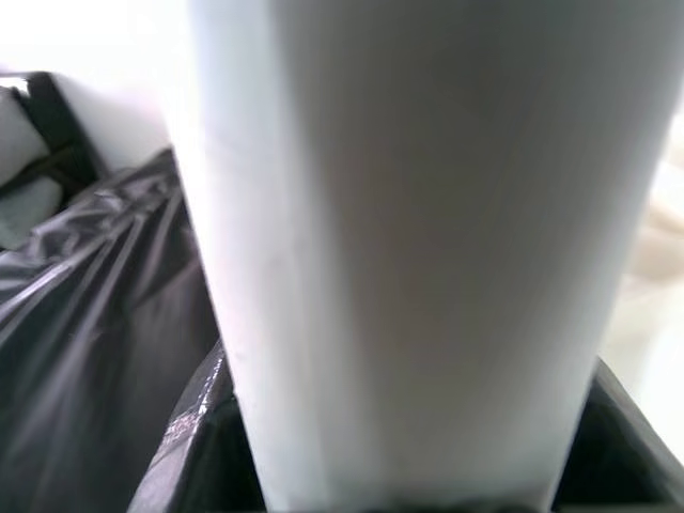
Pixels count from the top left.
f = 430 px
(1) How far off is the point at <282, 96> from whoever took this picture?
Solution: Around 4.2 cm
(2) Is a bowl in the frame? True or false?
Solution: False
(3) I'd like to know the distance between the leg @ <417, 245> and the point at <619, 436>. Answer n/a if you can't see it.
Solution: Around 4.3 cm
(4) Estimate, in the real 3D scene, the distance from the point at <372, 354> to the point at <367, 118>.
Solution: Around 2.7 cm
